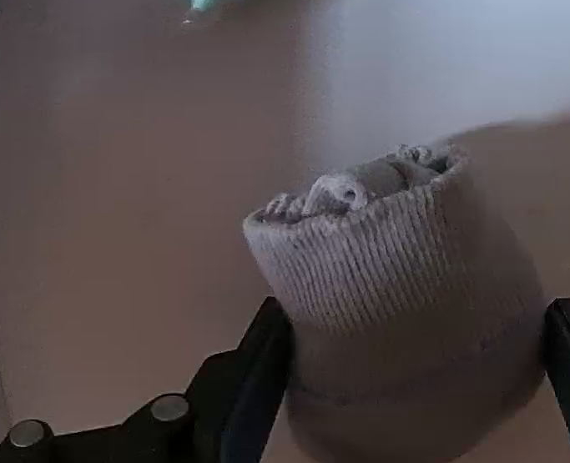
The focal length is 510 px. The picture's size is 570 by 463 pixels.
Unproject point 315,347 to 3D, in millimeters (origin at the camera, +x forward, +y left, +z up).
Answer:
(96, -5, -22)

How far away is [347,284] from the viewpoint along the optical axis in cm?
8.9

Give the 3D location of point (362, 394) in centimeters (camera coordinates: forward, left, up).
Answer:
(9.3, -1.3, -3.1)

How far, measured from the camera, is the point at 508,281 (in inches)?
3.56

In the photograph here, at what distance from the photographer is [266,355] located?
93 mm

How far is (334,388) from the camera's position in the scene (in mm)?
95

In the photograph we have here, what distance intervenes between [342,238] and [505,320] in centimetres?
3.5

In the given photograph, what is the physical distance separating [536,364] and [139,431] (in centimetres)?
7.7

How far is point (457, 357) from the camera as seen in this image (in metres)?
0.089

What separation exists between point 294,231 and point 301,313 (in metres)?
0.016

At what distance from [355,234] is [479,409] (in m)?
0.044

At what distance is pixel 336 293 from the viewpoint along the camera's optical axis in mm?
90

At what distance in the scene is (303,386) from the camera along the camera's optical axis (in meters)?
0.099

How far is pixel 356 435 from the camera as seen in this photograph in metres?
0.095

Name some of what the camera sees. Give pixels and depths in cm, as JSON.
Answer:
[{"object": "grey rolled sock", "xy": [406, 308], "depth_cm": 8.8}]
